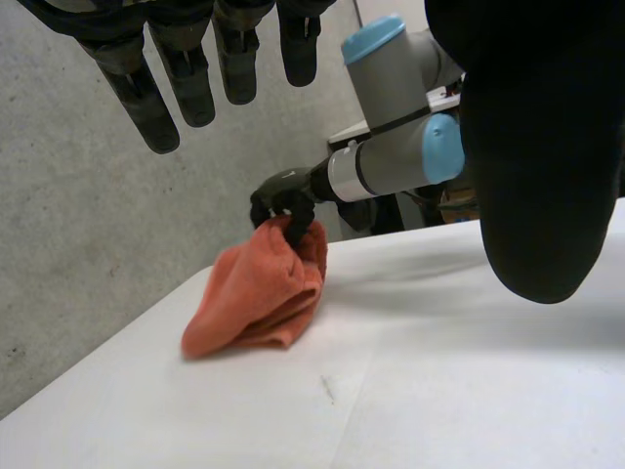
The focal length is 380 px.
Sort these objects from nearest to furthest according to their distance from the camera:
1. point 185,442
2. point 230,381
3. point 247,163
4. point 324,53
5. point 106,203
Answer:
point 185,442 → point 230,381 → point 106,203 → point 247,163 → point 324,53

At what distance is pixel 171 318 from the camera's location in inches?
27.91

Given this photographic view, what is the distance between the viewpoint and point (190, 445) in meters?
0.372

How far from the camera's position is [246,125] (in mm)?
1219

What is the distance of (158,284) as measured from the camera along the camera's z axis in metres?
0.840

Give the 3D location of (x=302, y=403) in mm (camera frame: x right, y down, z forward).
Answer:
(-11, 164, 380)

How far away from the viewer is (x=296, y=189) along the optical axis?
0.483m

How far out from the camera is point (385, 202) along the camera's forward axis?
1.978 meters

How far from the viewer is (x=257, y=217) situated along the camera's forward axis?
0.525 metres

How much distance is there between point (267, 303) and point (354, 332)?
0.370 ft

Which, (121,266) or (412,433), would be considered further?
(121,266)

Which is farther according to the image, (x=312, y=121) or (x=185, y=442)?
(x=312, y=121)

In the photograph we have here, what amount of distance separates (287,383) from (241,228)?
29.72 inches

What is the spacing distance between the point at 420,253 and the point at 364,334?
21.7 centimetres

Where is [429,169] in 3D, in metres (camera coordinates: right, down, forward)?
(0.116, -0.068, 0.383)

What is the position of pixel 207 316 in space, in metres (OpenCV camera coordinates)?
(-0.140, 0.103, 0.506)

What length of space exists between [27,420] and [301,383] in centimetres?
41.3

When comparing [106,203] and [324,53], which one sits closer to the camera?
[106,203]

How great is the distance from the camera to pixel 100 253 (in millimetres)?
731

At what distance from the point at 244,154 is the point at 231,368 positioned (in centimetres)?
83.2

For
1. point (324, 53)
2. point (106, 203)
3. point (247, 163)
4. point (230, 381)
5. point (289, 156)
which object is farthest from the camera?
point (324, 53)

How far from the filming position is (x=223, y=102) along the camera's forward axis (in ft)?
3.700

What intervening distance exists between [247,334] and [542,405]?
35.3 cm
